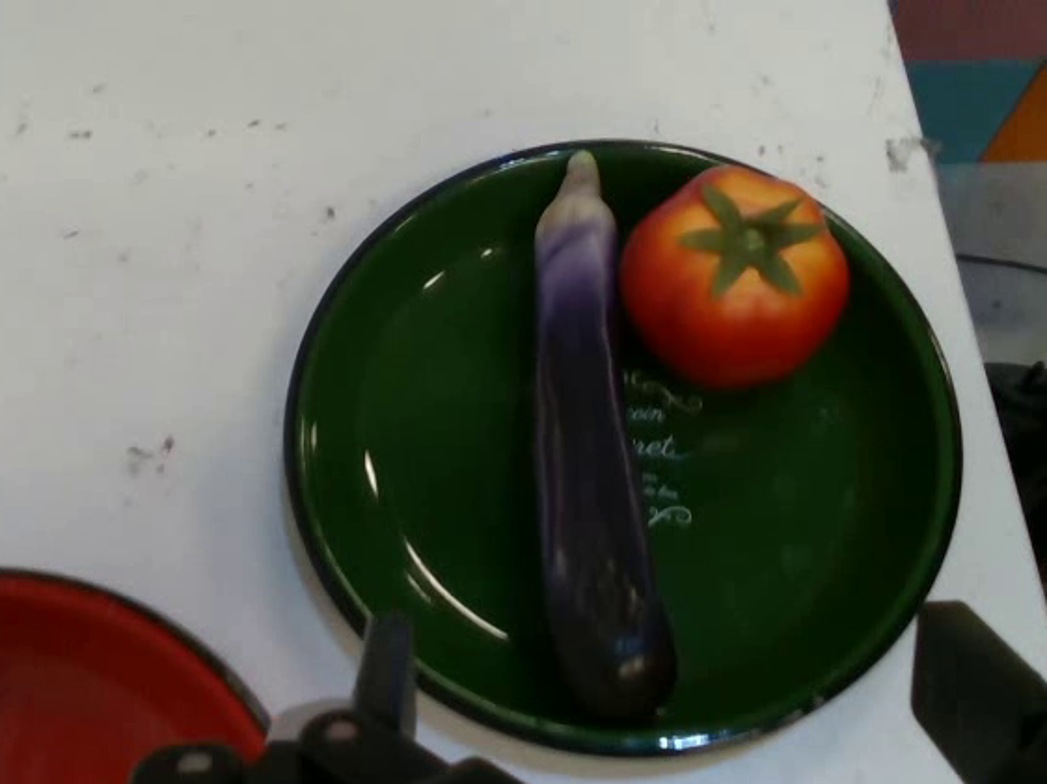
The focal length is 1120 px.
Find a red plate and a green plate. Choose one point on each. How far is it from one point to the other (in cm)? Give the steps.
Red plate: pixel (23, 729), depth ≈ 37.3 cm
Green plate: pixel (414, 408), depth ≈ 41.6 cm
Gap across the image ≈ 16.6 cm
Depth gap = 41.6 − 37.3 = 4.3 cm
Straight-line distance = √(gap across the image² + depth gap²) = √(16.6² + 4.3²) = 17.1 cm
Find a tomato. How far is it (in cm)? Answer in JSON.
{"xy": [733, 278], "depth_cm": 36.7}
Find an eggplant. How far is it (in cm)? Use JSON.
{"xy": [591, 466], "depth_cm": 36.8}
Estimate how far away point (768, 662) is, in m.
0.366
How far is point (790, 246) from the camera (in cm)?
37.0
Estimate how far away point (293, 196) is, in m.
0.461
